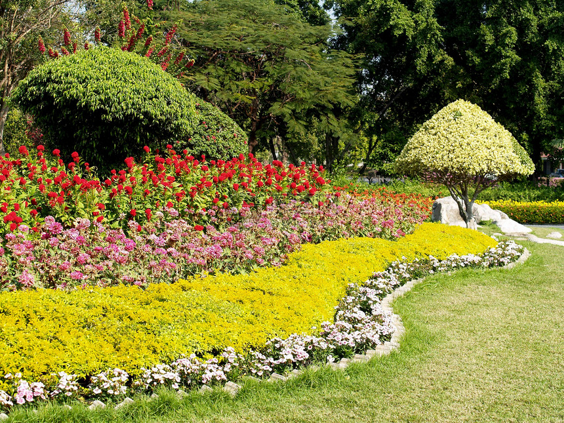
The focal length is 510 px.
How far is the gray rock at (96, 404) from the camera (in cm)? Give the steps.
Edges: (88, 407), (105, 405)
Real size ≈ 11.0 cm
Apparent size = √((105 - 88)² + (407 - 405)²) = 17 px
Depth = focal length × real size / apparent size = 510 × 11.0 / 17 = 330.0 cm
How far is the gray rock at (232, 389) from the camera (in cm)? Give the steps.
Edges: (225, 383), (237, 391)
Real size ≈ 10.3 cm
Apparent size = √((237 - 225)² + (391 - 383)²) = 14 px
Depth = focal length × real size / apparent size = 510 × 10.3 / 14 = 375.2 cm
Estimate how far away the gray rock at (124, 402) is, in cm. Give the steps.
Edges: (114, 407), (133, 399)
Real size ≈ 12.9 cm
Apparent size = √((133 - 114)² + (407 - 399)²) = 21 px
Depth = focal length × real size / apparent size = 510 × 12.9 / 21 = 313.3 cm
